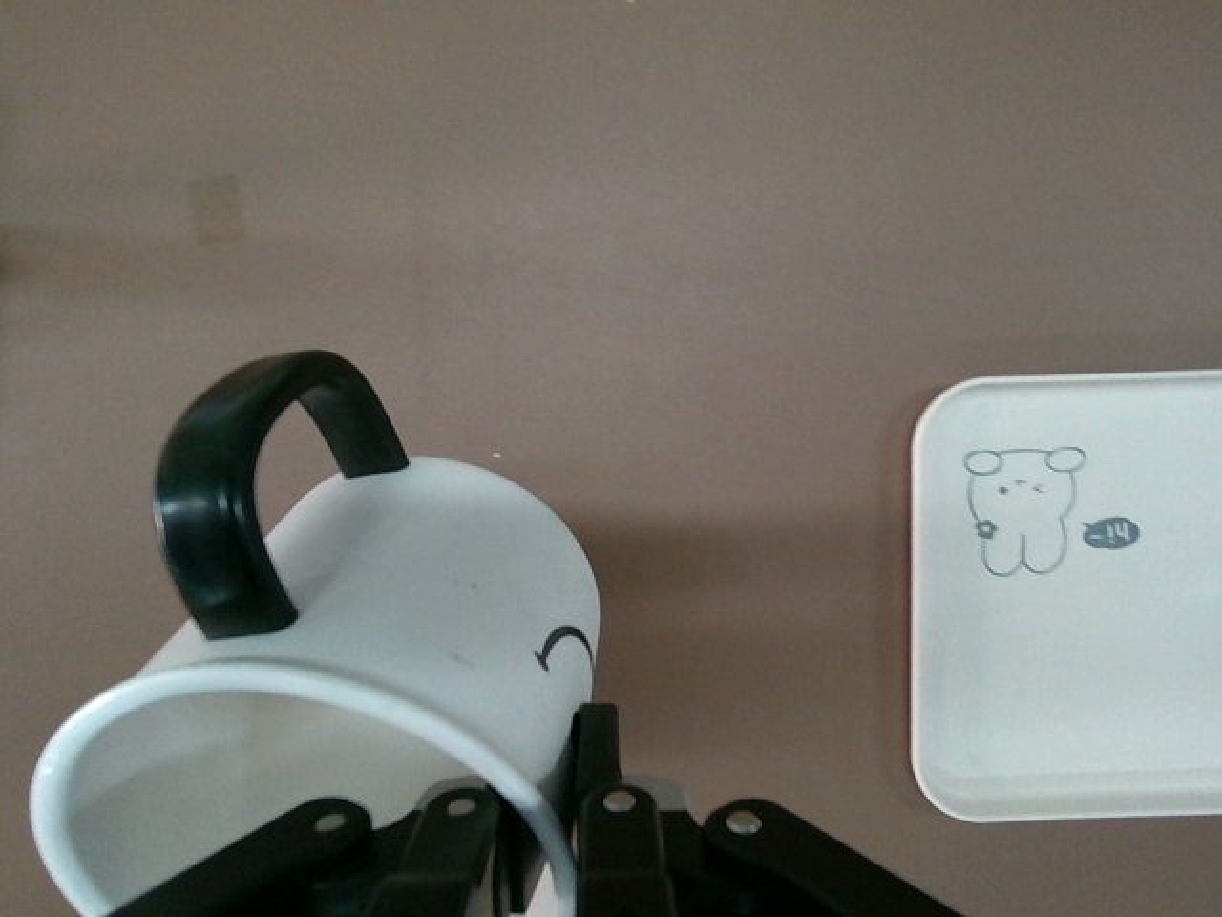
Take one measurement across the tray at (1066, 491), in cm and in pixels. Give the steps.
Real size ≈ 21.9 cm
Edge pixels: (1066, 377), (1066, 816)
Apparent size = 816 - 377 = 439 px
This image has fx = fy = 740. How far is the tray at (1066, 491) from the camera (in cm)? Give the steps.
Depth = focal length * real size / apparent size = 740 * 21.9 / 439 = 36.9 cm
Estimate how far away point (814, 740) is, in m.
0.368
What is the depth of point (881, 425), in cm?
35.6
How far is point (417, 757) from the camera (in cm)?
19.8
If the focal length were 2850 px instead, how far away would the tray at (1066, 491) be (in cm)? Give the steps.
Depth = focal length * real size / apparent size = 2850 * 21.9 / 439 = 142.2 cm
